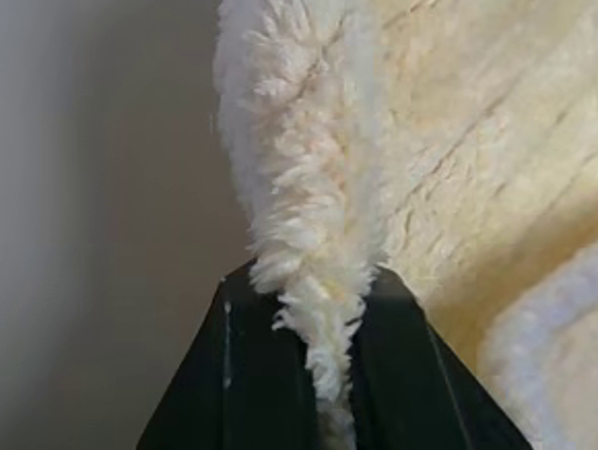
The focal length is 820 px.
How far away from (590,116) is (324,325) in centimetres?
7.5

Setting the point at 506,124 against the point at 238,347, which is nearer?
the point at 238,347

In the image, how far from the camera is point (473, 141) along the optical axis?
4.43 inches

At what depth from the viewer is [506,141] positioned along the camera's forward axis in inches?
4.58

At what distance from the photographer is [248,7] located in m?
0.080

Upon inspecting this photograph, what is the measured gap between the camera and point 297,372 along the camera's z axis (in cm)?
6.9

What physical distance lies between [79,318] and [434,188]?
0.156 feet

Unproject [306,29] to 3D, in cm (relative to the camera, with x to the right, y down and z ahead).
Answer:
(0.1, -1.9, 7.9)

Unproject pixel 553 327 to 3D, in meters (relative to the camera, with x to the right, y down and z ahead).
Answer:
(0.033, 0.013, 0.111)

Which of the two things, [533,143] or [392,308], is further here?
[533,143]

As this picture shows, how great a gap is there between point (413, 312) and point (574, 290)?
0.153 ft

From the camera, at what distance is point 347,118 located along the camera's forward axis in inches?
3.11

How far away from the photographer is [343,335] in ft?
0.236

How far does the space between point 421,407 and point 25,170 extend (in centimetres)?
6.2

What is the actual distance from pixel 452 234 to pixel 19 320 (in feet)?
0.181

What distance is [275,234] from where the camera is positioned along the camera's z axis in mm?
75

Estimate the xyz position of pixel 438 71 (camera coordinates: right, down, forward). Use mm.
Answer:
(18, -20, 110)

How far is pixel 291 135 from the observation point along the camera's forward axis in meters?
0.076

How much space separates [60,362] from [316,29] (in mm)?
47

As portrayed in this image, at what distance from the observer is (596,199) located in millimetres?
126
